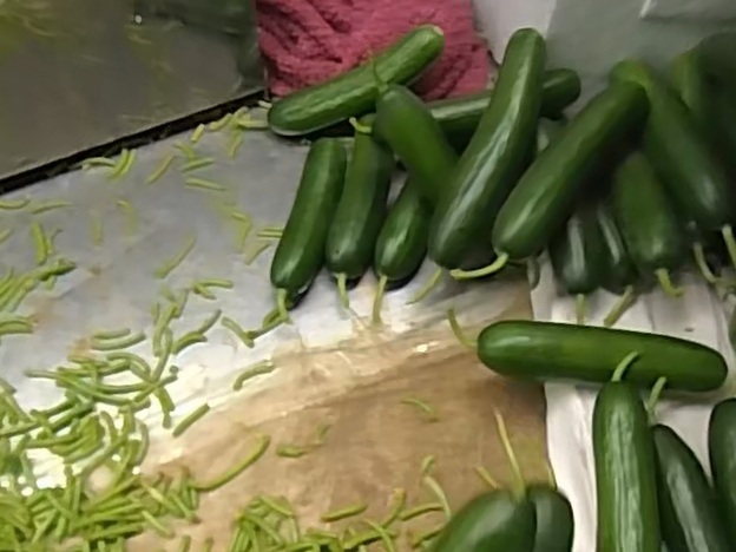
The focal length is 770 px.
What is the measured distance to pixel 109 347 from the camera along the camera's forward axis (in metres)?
0.474

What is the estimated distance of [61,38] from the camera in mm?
621

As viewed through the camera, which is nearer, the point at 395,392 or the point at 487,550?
the point at 487,550

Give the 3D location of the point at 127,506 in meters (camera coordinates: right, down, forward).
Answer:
(-0.132, 0.127, 0.423)

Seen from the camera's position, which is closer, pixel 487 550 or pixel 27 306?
pixel 487 550

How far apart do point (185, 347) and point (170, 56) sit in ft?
0.785

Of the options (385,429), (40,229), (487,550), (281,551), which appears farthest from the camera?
(40,229)

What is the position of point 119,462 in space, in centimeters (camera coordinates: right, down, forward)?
(-14.1, 10.6, 43.7)

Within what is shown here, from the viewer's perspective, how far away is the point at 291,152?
0.562m

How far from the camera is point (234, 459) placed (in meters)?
0.441

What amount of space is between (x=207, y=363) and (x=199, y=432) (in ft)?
0.148

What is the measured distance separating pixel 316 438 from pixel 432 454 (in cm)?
6.8

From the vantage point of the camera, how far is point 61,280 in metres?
0.501

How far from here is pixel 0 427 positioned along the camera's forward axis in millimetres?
447

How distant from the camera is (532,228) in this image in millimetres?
421

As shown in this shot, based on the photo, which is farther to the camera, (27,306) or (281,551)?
(27,306)

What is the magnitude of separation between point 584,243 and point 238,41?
0.312 m

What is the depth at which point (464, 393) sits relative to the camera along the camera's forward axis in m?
0.469

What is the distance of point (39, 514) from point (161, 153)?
0.259 metres

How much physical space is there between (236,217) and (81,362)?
0.457 feet

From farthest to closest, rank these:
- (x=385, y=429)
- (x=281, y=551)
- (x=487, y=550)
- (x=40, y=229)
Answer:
(x=40, y=229) > (x=385, y=429) > (x=281, y=551) > (x=487, y=550)

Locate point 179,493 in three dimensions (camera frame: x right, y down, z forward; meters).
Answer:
(-0.105, 0.121, 0.429)

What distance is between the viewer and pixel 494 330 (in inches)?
16.65
